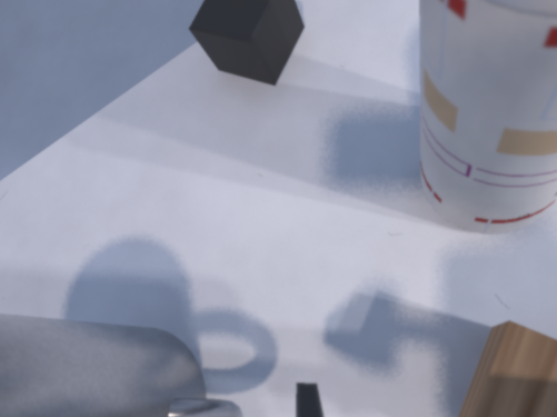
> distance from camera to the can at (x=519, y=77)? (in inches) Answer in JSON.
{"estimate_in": 3.2}
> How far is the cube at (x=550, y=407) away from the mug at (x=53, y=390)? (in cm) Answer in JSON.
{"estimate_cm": 14.0}
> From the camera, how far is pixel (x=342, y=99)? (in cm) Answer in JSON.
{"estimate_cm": 22.0}
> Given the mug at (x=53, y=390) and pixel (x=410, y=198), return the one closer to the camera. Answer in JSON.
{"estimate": "mug at (x=53, y=390)"}
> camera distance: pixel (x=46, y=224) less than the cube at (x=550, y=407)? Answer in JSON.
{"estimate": false}
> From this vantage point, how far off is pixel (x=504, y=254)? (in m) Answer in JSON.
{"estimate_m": 0.177}
